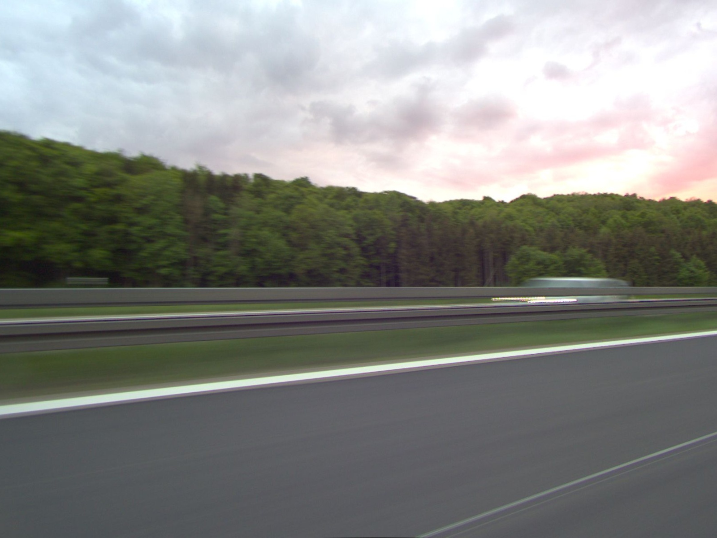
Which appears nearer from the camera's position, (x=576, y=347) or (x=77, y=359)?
(x=77, y=359)

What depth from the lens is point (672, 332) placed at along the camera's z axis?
37.0ft

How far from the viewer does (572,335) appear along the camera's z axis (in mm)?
9903

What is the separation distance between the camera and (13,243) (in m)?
81.1

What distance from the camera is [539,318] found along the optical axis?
31.5 ft

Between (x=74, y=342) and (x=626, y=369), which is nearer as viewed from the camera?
(x=74, y=342)

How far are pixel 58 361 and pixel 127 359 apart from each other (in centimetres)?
92

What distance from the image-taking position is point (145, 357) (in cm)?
731

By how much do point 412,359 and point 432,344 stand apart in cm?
111

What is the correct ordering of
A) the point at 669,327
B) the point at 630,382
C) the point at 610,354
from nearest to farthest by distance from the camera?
the point at 630,382 → the point at 610,354 → the point at 669,327

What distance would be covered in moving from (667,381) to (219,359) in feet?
22.6

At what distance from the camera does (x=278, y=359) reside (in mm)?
7076

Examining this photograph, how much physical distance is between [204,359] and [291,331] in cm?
152

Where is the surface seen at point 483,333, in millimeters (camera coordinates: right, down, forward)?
(2756, 1366, 9584)

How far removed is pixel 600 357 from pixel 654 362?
0.85 meters

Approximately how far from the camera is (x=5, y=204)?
82.5 meters

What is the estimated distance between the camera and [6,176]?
3248 inches

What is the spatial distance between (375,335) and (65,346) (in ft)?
14.5

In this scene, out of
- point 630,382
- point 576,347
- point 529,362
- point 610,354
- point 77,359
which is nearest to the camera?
point 630,382

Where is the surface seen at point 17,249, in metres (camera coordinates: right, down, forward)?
(-60.63, -3.38, 81.91)

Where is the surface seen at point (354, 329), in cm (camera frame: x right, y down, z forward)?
(-6, 98, 747)

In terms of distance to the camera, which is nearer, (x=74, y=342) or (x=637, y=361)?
(x=74, y=342)

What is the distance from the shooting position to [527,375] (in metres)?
6.59
